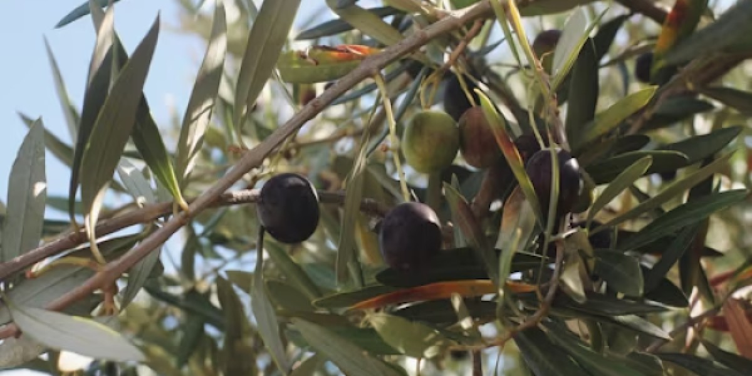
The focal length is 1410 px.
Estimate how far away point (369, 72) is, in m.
0.42
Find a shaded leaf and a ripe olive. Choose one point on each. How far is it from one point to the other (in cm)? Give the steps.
Shaded leaf: at (74, 334), depth: about 35.9 cm
Ripe olive: at (564, 180), depth: about 38.4 cm
Offset across the image: about 13.4 cm
Depth offset = 38.4 - 35.9 = 2.5 cm
Distance = sqrt(offset across the image^2 + depth offset^2) = sqrt(13.4^2 + 2.5^2) = 13.6 cm
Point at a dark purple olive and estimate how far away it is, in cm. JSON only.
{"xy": [289, 207], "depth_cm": 42.2}
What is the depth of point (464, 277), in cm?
40.6
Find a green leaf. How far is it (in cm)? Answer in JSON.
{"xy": [115, 124], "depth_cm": 39.1}
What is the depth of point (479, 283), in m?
0.40
